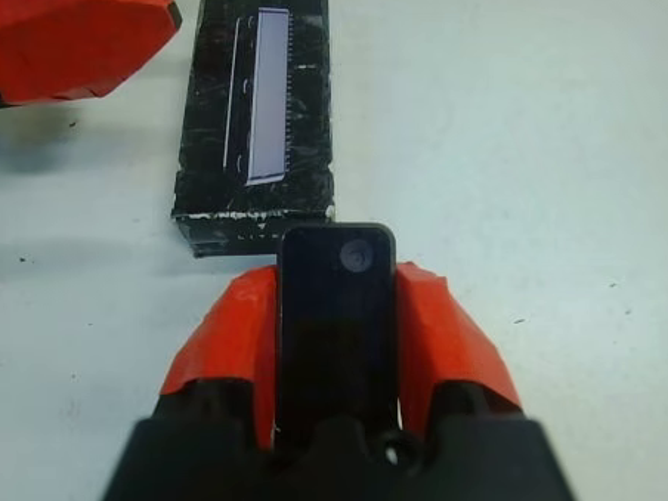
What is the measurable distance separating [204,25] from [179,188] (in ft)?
0.265

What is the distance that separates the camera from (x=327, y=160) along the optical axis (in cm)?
15.8

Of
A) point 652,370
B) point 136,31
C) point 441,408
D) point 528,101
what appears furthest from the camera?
point 528,101

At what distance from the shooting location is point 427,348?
8.1cm

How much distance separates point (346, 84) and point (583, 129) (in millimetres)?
103

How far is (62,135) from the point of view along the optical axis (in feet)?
0.664

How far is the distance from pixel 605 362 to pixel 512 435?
0.110 meters

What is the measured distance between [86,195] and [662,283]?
0.224 meters

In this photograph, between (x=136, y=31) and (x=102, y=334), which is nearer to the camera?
(x=136, y=31)

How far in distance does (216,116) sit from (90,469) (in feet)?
0.419

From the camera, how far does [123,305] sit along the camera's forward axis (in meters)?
0.160

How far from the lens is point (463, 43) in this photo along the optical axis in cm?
22.2

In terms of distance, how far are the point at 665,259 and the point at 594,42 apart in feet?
0.372

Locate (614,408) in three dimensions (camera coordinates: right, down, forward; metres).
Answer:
(0.091, 0.051, 0.138)

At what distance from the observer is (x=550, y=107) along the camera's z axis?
0.658ft

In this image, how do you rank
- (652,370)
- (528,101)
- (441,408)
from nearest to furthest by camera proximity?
(441,408), (652,370), (528,101)

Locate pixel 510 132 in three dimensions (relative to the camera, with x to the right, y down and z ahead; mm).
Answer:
(74, -49, 194)

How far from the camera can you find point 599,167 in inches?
7.24

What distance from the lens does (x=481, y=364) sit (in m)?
0.076

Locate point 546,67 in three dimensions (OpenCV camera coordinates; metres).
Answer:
(0.095, -0.081, 0.212)

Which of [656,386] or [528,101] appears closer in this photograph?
[656,386]

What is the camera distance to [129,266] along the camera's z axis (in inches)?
6.62
